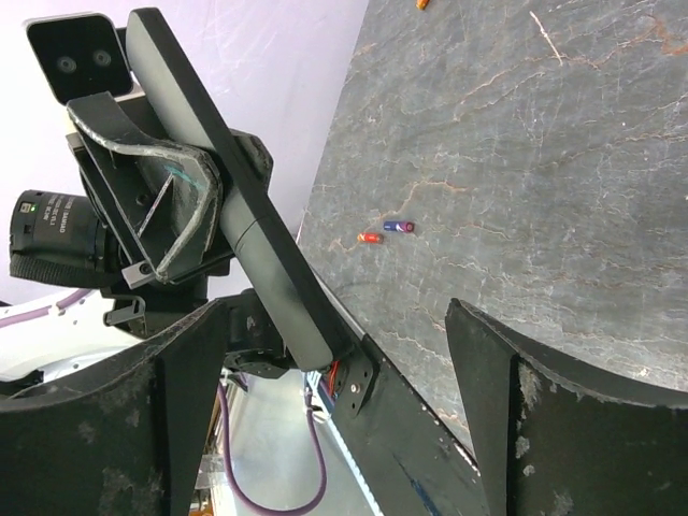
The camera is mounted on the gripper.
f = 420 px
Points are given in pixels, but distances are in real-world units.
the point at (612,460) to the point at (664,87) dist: 26.4 cm.
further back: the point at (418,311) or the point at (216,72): The point at (216,72).
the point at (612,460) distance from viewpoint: 6.1 cm.
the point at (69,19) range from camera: 21.4 cm.
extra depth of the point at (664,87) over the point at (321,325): 9.6 cm.
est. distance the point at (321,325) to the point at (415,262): 28.5 cm.
